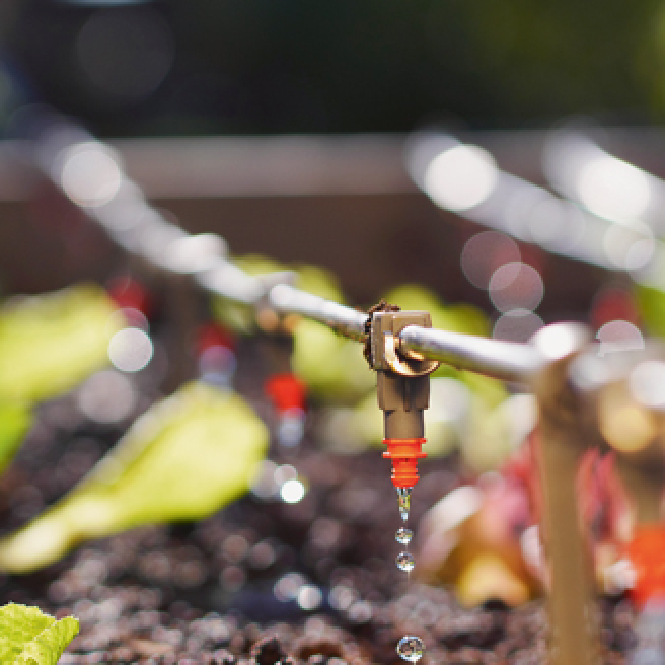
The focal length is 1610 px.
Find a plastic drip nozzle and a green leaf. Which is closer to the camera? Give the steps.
Plastic drip nozzle: at (400, 390), depth ≈ 32.4 cm
Green leaf: at (149, 477), depth ≈ 48.5 cm
Comparison: 32.4 < 48.5
Closer to the camera: plastic drip nozzle
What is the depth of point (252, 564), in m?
0.527
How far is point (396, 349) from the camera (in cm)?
32.1
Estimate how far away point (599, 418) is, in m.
0.285
